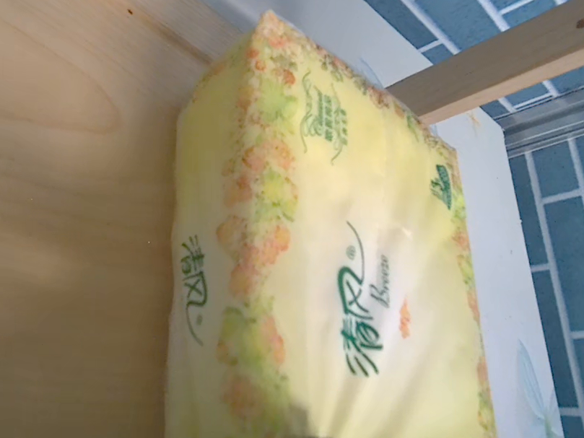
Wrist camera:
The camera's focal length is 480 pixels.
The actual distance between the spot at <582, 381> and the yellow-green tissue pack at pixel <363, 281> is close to 44 cm.
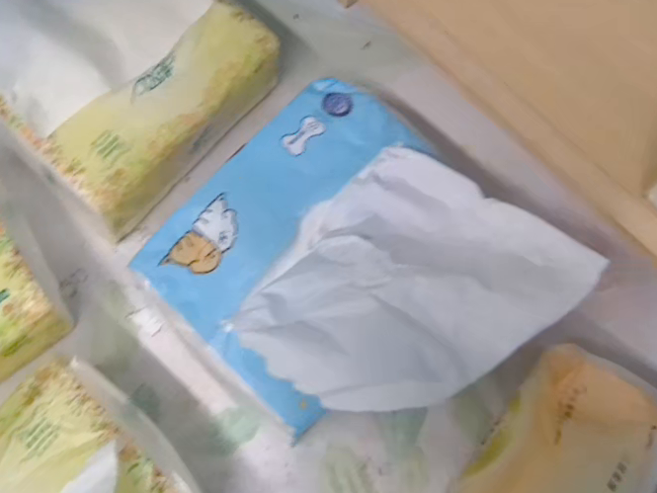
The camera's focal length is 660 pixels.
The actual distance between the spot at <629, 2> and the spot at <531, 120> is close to 12 cm.
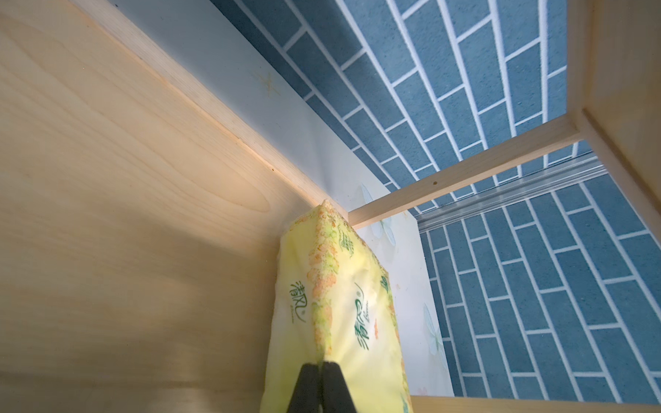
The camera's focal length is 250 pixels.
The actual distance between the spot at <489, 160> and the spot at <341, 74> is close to 21 cm.
